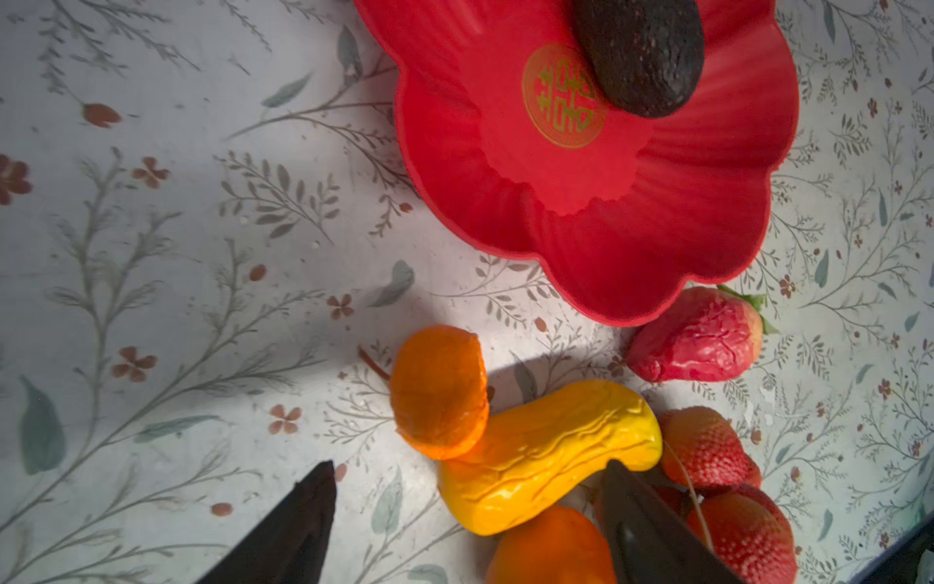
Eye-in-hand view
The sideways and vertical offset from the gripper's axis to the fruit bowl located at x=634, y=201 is 11.1 centimetres to the right and 4.1 centimetres up.
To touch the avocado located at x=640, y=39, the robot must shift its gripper 9.5 centimetres to the right, 12.2 centimetres up and 14.9 centimetres forward.
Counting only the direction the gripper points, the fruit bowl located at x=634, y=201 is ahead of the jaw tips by 15.2 centimetres.
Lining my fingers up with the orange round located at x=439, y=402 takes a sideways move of 1.0 centimetres to the left.
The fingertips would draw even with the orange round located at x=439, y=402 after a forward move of 3.4 centimetres.
